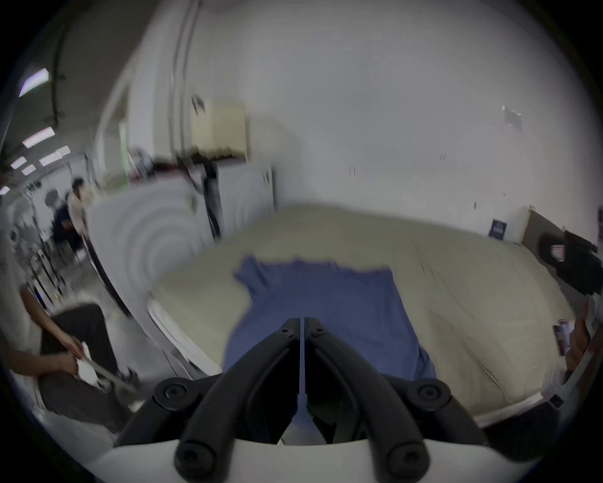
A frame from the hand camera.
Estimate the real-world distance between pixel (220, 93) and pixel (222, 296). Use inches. about 73.5 in
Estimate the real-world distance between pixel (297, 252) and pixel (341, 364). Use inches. about 23.6 in
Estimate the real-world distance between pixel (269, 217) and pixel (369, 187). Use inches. about 28.9 in
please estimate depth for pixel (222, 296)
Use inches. about 18.2 in
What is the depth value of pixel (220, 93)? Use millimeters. about 1227 mm
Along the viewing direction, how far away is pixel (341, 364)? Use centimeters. about 6.1 cm
